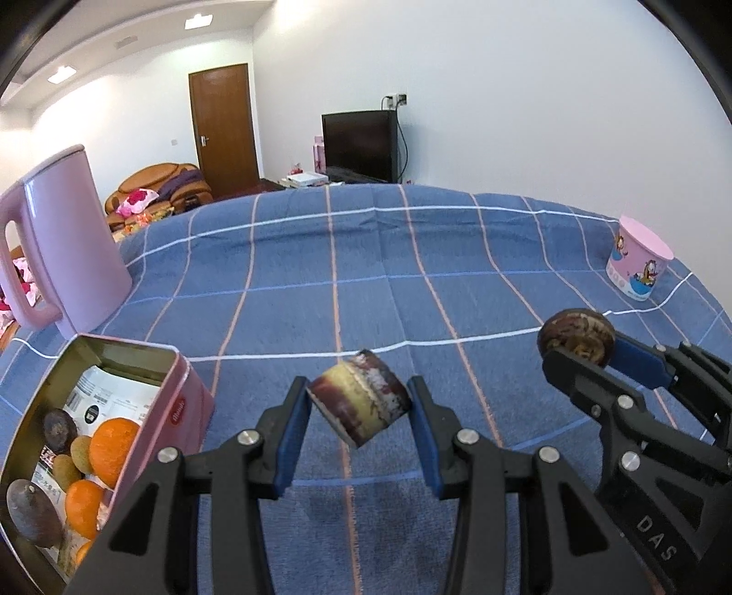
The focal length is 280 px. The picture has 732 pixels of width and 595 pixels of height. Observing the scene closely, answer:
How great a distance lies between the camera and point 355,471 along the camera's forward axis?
0.427ft

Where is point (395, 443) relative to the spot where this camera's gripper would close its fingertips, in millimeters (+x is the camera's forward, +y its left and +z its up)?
(12, -21, -37)

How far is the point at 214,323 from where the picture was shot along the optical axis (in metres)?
0.224

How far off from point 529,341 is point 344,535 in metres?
0.193

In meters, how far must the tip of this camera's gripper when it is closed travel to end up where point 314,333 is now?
0.090

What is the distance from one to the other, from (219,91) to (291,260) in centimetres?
427.6

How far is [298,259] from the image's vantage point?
0.286m

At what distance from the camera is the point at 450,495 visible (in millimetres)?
64

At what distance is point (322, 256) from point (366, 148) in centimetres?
150.7

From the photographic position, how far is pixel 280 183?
131.52 inches

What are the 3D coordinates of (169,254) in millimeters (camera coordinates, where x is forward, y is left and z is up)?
(297, 243, 75)

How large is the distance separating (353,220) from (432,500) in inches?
10.58

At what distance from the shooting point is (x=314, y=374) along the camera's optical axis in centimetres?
18.2

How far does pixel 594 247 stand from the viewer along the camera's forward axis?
0.976 feet

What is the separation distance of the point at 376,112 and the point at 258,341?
1.555 meters

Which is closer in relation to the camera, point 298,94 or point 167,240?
point 167,240

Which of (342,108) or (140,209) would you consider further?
(140,209)

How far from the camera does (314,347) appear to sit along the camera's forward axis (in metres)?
0.202

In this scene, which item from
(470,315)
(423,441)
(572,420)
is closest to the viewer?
(423,441)

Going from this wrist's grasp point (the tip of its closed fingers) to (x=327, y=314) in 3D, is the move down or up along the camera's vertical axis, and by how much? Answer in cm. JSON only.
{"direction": "up", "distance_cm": 3.3}

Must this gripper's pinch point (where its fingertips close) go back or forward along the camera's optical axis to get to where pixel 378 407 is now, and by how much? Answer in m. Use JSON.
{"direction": "back", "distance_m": 0.035}

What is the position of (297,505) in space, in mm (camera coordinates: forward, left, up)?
(114, 31, -97)

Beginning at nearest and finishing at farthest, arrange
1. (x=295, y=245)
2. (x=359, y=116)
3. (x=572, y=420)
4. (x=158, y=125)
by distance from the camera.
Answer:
(x=572, y=420) → (x=295, y=245) → (x=359, y=116) → (x=158, y=125)

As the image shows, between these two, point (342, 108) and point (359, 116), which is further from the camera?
point (342, 108)

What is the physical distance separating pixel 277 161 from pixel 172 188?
138.4cm

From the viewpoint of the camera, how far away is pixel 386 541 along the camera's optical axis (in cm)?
10.0

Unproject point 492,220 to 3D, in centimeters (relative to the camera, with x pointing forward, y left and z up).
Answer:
(29.8, -16.2, 11.1)
